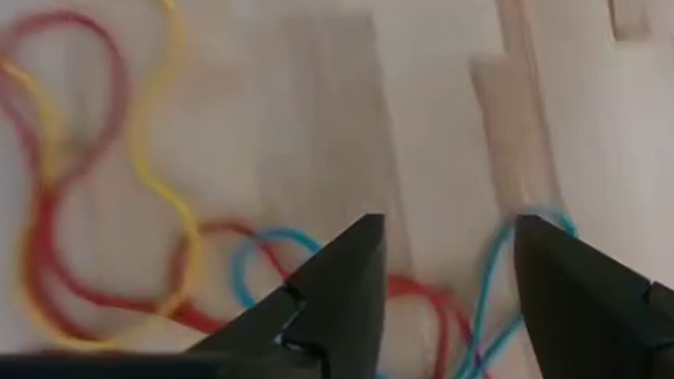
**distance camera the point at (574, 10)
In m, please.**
About 0.180 m.

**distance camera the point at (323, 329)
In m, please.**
About 0.064 m.

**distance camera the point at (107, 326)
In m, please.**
About 0.166 m.

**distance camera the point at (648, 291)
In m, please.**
About 0.070 m.

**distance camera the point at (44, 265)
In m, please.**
About 0.164 m.

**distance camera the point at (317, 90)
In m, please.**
About 0.171 m.

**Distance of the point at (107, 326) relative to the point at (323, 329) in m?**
About 0.122 m.

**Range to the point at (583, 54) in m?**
About 0.180 m.

